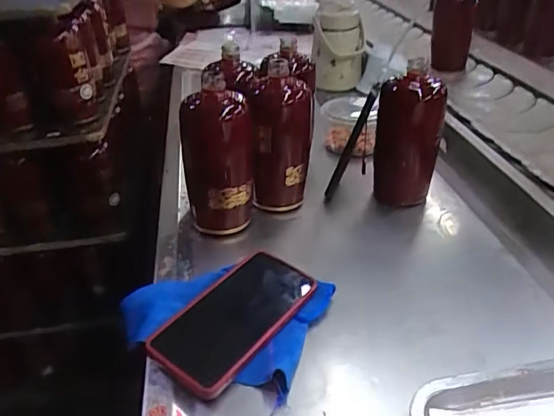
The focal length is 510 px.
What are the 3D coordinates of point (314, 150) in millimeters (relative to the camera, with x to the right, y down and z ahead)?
(64, -99, 871)

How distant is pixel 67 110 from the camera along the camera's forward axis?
0.896 m

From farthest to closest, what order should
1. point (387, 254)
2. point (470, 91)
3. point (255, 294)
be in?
1. point (470, 91)
2. point (387, 254)
3. point (255, 294)

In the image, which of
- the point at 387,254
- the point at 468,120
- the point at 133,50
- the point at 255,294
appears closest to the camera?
the point at 255,294

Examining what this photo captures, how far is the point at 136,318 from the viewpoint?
1.571 feet

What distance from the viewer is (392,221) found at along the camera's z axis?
688mm

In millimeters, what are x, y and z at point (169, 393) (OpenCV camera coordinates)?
(-91, 156, 426)

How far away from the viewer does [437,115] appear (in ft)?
2.200

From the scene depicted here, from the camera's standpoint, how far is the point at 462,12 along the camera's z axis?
43.63 inches

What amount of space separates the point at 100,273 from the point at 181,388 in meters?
0.656

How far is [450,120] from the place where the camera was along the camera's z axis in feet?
2.829

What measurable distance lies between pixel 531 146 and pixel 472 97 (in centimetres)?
23.3

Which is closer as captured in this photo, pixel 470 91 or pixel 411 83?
pixel 411 83

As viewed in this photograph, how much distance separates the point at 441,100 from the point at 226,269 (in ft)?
1.168

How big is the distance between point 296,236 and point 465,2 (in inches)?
29.48

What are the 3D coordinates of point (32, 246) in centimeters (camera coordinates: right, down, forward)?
(-45.7, 7.3, 94.7)

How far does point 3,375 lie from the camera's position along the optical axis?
1112 mm

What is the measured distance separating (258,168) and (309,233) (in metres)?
0.113

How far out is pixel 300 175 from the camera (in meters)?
0.661

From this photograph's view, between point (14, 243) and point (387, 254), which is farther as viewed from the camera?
point (14, 243)

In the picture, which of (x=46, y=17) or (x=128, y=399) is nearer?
(x=46, y=17)

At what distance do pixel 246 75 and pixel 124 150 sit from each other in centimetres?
32.8

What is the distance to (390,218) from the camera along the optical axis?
69.2 cm
